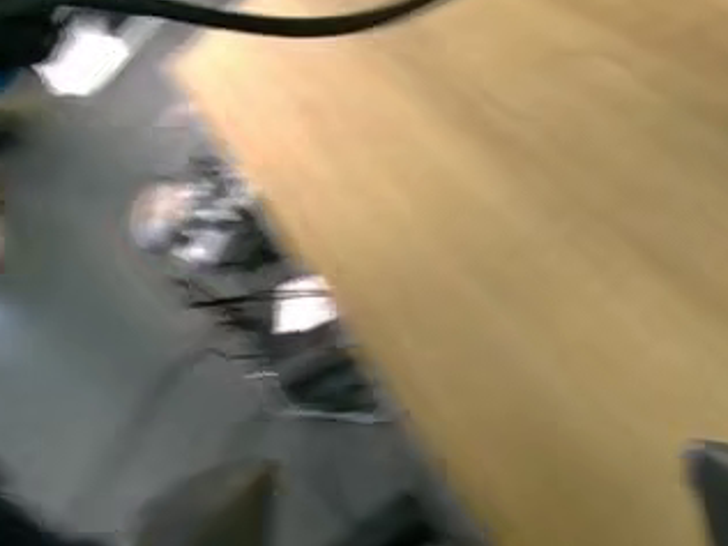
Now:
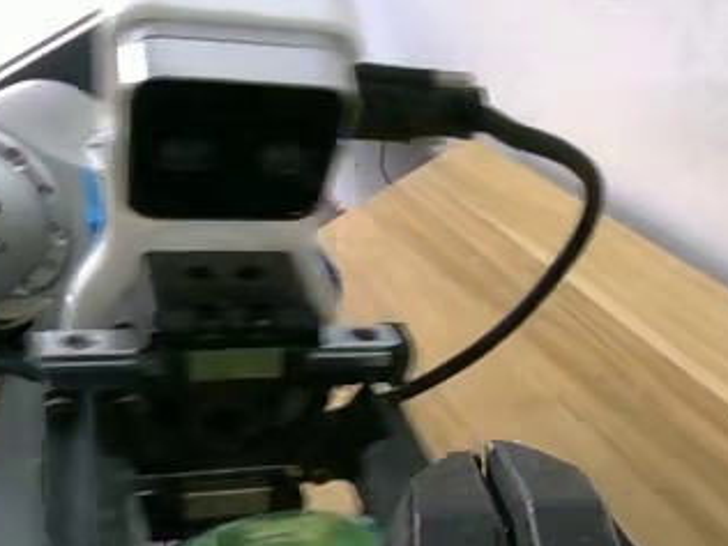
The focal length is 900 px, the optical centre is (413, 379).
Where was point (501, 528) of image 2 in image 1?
on the gripper
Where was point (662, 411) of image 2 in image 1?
[707, 37]
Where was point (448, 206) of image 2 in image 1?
out of view
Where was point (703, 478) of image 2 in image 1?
out of view
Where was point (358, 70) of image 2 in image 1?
out of view
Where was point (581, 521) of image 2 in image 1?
on the gripper
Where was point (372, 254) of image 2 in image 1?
out of view
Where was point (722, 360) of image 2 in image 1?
out of view
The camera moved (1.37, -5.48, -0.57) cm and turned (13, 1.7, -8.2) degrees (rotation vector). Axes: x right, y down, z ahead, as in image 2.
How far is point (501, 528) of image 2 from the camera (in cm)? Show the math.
In image 1: it moves with the camera, so can't triangulate
Depth by eye: about 7.9 cm
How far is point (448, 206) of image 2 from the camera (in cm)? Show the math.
In image 1: out of view, so can't triangulate
Depth by eye: about 66.1 cm
